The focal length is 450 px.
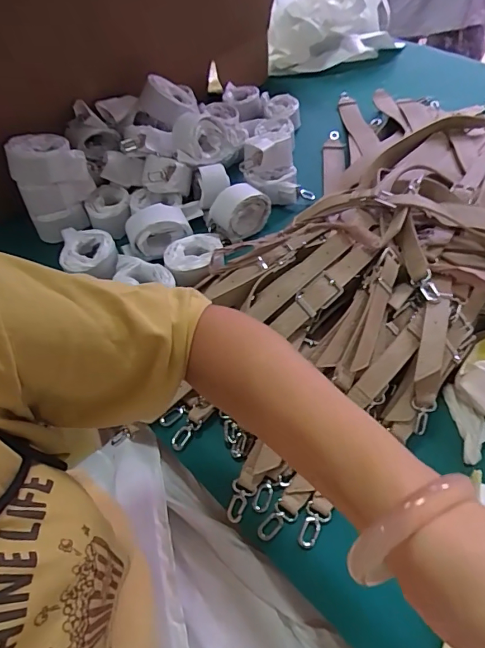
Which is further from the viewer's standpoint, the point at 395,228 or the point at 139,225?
the point at 139,225

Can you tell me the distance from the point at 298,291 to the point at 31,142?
1.632 ft

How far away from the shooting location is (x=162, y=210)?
2.325 feet

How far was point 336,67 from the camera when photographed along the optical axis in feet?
3.832

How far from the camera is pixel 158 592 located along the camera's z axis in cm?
43.1

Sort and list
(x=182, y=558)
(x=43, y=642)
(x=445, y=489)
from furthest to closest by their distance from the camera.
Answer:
(x=182, y=558)
(x=43, y=642)
(x=445, y=489)

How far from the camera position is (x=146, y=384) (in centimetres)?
30.9

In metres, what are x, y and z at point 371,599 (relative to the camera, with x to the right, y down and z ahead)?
(0.119, 0.254, 0.412)

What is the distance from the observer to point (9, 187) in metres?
0.722

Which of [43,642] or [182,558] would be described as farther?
[182,558]

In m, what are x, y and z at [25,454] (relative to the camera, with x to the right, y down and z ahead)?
(-0.130, 0.078, 0.268)

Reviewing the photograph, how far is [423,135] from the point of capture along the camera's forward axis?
74.9 centimetres

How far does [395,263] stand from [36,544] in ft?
1.501

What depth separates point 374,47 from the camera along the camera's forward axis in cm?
120.7

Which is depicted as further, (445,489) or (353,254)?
(353,254)

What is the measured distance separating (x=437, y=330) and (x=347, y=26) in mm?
1054

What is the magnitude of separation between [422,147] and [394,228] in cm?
30.3

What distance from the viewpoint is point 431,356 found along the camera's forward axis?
0.473 m

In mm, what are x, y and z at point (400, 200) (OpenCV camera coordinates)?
(202, -159, 573)

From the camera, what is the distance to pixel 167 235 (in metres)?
0.708

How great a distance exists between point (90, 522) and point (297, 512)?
9.72 inches

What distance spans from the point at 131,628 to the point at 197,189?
0.682 m

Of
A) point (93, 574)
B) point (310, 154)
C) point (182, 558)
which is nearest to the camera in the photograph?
point (93, 574)
